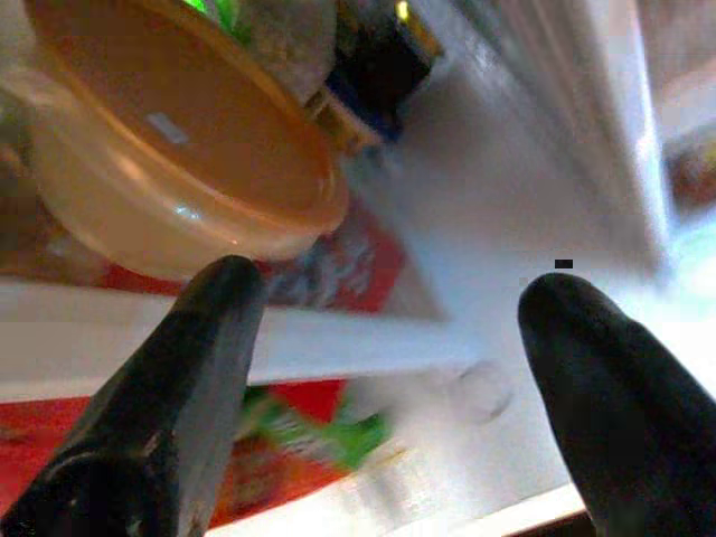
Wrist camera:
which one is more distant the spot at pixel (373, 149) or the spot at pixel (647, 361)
The spot at pixel (373, 149)

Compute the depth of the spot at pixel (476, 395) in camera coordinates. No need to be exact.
Approx. 41 centimeters

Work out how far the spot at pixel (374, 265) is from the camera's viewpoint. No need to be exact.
Approx. 42 centimeters

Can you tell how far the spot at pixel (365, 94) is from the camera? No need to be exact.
Approx. 45 centimeters

